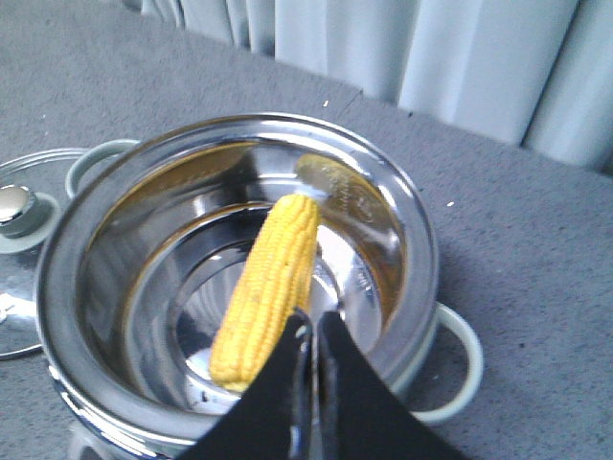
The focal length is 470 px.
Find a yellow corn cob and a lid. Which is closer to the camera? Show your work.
Yellow corn cob: pixel (273, 285), depth ≈ 31.1 cm
Lid: pixel (34, 200), depth ≈ 41.6 cm
Comparison: 31.1 < 41.6
Answer: yellow corn cob
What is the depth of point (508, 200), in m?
0.482
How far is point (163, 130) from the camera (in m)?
0.562
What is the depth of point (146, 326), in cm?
34.4
